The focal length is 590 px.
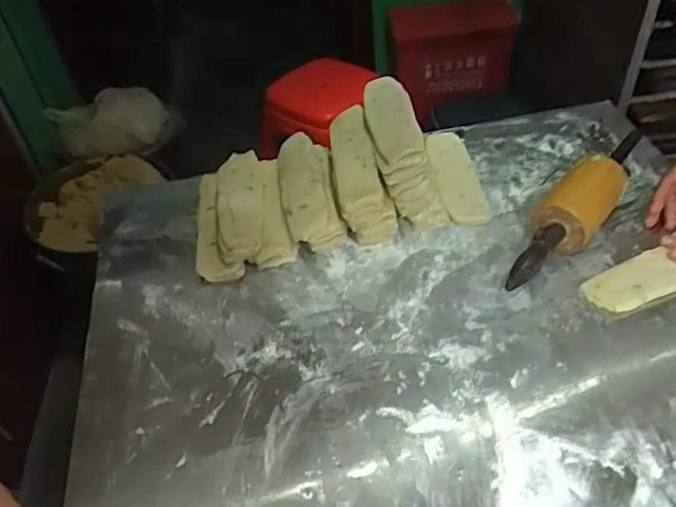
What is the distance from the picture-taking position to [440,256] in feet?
2.415

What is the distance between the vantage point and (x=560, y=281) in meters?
0.693

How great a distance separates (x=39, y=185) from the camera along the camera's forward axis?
165.2 centimetres

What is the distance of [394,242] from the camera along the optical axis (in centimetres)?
76.1

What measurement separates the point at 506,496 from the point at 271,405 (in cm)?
24.1

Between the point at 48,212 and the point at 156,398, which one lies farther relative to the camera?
the point at 48,212

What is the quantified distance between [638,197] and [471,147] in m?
0.246

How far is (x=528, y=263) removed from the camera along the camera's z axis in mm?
650

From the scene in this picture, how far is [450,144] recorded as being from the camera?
0.888 meters

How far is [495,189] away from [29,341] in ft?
4.577

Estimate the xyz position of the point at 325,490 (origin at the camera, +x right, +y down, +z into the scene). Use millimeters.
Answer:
(-11, 217, 537)

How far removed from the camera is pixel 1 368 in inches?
64.51

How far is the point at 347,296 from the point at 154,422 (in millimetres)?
256

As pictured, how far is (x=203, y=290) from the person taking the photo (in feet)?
2.381

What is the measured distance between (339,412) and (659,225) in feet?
1.544

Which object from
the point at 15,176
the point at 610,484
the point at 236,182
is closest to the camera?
the point at 610,484

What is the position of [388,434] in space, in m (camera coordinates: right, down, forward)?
(0.049, 0.177, 0.571)

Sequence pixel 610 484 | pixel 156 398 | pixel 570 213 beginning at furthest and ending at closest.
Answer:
pixel 570 213 > pixel 156 398 > pixel 610 484

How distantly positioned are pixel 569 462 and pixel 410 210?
34.1cm

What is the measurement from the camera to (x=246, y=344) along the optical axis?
65.9cm

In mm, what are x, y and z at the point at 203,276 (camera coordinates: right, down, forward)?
(-170, 29, 739)

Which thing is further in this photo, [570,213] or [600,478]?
[570,213]

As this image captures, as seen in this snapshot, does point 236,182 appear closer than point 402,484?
No
